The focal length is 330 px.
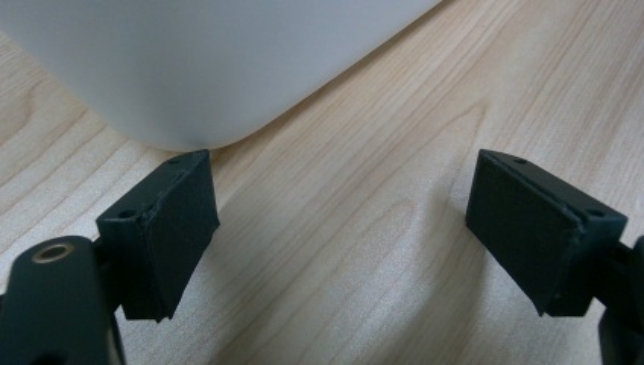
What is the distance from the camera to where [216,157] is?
112 millimetres

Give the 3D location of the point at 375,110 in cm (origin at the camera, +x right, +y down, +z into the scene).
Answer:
(1.9, -2.6, 11.9)

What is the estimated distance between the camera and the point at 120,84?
2.77 inches

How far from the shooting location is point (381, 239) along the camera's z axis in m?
0.100

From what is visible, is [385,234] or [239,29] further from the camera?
[385,234]

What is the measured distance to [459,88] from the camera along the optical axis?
0.123 m

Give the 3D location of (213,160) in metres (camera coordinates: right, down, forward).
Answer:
(-0.037, -0.008, 0.111)

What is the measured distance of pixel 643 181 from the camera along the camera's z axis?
0.108m

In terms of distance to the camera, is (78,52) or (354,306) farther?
(354,306)

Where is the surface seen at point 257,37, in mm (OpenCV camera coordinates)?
(-14, -31, 70)

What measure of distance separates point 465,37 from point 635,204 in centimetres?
8.3

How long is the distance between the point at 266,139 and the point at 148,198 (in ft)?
0.181

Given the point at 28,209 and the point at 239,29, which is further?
the point at 28,209

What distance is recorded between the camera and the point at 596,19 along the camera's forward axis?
0.453 ft

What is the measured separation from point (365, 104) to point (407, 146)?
22mm

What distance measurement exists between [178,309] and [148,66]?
0.212ft

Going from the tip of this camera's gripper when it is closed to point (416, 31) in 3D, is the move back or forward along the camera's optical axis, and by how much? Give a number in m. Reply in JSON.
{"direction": "forward", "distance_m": 0.027}

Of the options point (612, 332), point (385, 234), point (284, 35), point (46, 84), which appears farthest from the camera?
point (46, 84)

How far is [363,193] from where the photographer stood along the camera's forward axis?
0.348ft

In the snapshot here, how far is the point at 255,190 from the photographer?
107 millimetres

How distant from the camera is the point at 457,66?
127 millimetres

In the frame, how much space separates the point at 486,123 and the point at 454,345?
2.93 inches

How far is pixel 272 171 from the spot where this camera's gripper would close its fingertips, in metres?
0.021

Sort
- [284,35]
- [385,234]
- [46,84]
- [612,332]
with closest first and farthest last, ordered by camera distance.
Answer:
[612,332], [284,35], [385,234], [46,84]

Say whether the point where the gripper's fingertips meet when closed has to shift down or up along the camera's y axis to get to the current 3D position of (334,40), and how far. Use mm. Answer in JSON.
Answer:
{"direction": "up", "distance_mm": 35}

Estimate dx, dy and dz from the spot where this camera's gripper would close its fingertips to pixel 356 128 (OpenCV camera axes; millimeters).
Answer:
(7, -14, 8)
